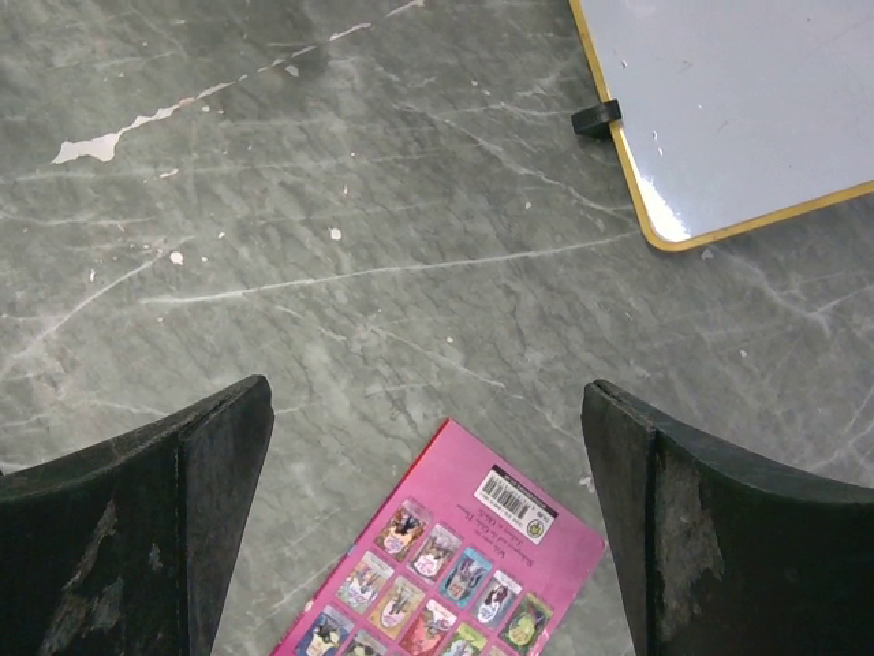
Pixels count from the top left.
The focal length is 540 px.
Aligning the TCP with the pink booklet at pixel [469, 566] requires a shift to the right.
The remaining forward travel before the fingers are even with the pink booklet at pixel [469, 566] is 1 centimetre.
